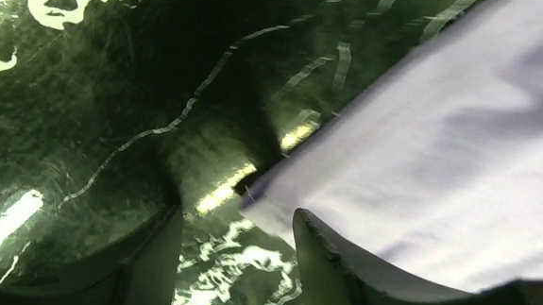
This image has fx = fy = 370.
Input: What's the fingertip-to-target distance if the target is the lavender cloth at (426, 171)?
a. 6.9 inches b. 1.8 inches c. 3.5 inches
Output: c
